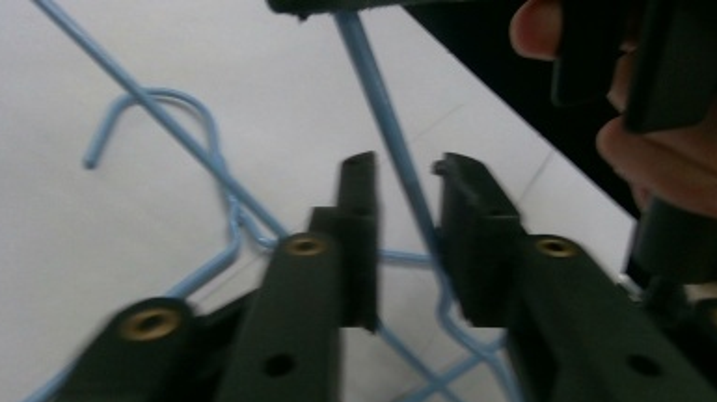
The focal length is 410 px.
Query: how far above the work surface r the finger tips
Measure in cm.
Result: The tool tip's height over the work surface is 10.2 cm.
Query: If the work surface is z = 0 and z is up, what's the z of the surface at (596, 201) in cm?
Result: The surface at (596, 201) is 0.0 cm above the work surface.
